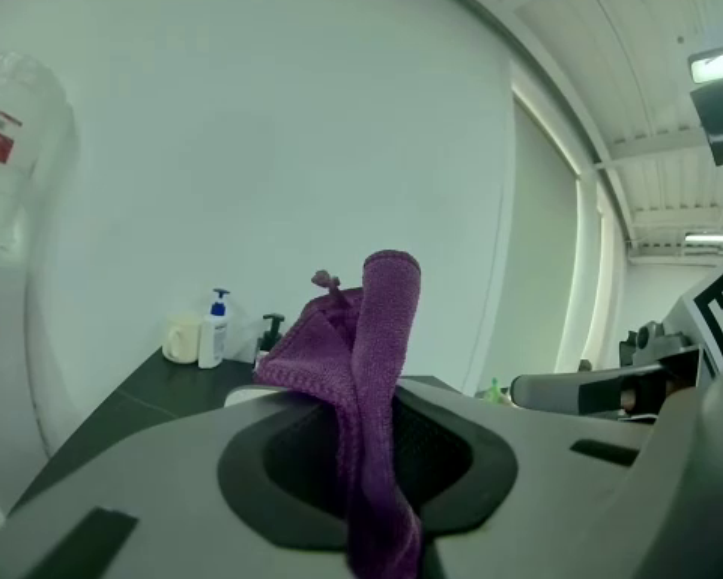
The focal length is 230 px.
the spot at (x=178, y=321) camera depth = 400 mm.
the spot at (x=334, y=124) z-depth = 539 mm.
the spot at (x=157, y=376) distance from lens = 335 mm.
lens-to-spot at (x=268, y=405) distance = 78 mm.
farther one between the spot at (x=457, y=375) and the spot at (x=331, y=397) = The spot at (x=457, y=375).
